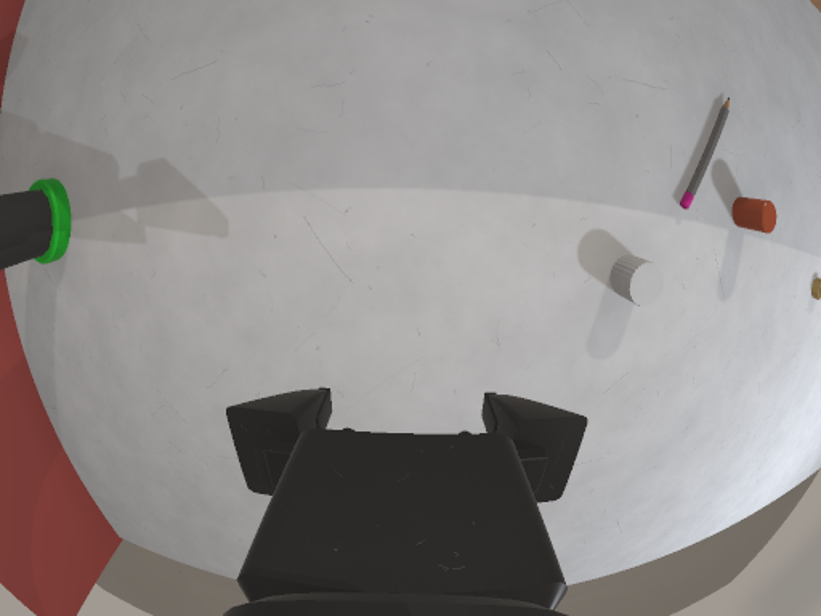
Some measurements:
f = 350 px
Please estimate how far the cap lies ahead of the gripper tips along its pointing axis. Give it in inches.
3.2 inches

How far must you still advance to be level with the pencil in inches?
3.9 inches

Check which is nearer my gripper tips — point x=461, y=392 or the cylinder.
point x=461, y=392

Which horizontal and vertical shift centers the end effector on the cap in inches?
6.5 inches right and 1.6 inches up

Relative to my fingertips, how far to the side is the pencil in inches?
10.0 inches right

